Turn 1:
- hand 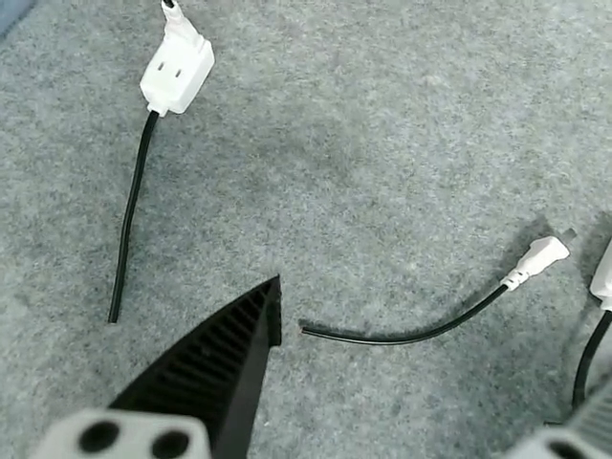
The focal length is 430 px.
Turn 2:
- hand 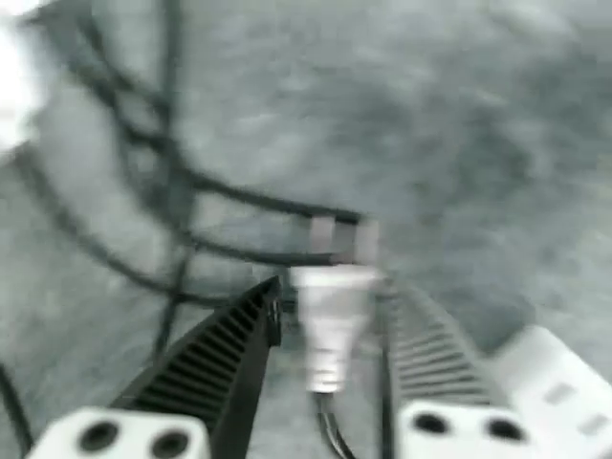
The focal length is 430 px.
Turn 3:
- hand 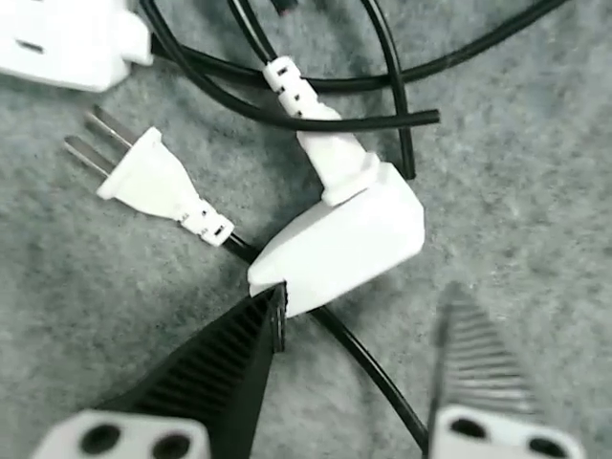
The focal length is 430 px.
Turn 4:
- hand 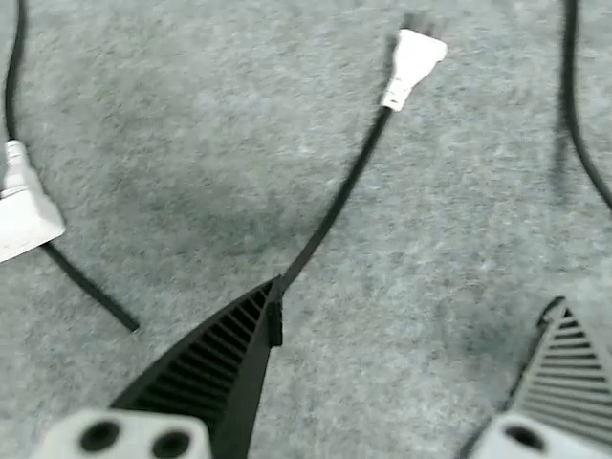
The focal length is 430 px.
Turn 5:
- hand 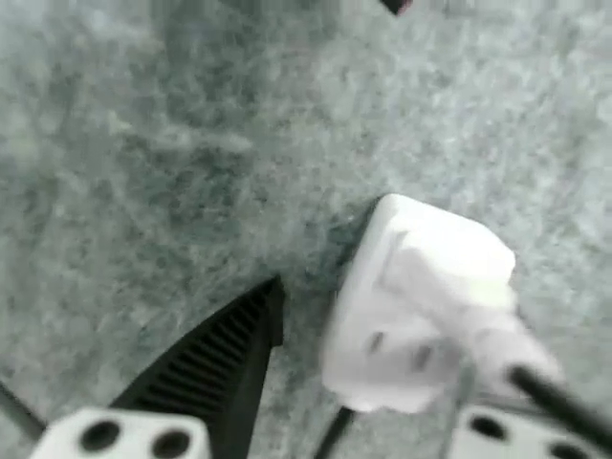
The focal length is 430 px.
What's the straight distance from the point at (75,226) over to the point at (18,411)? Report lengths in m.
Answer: Around 0.076m
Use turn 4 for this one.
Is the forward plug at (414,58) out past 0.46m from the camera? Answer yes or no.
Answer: No
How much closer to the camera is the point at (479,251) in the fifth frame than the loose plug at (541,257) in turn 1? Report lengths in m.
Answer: 0.157m
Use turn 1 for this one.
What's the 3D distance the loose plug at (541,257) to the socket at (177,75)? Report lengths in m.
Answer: Around 0.241m
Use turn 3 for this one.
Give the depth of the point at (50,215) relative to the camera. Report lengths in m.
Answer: Around 0.128m
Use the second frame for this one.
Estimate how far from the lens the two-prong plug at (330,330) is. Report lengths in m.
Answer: Around 0.129m
